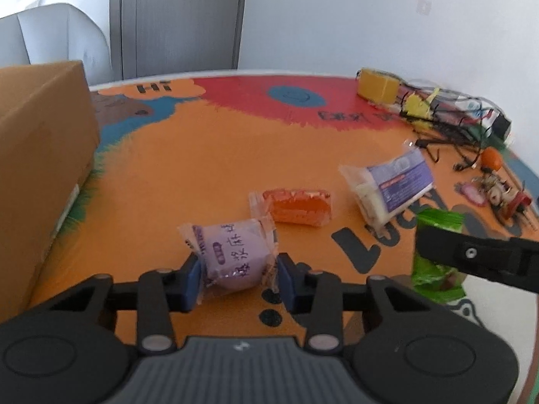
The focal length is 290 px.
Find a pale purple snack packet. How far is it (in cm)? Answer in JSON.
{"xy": [232, 256], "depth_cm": 14.0}
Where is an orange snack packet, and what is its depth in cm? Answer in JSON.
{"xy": [295, 206], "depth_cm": 20.2}
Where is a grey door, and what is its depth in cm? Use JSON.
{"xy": [178, 1], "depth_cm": 149.4}
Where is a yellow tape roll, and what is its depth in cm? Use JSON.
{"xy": [378, 83], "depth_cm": 45.6}
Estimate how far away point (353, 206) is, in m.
0.237
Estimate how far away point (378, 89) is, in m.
0.458
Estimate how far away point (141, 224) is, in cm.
19.8
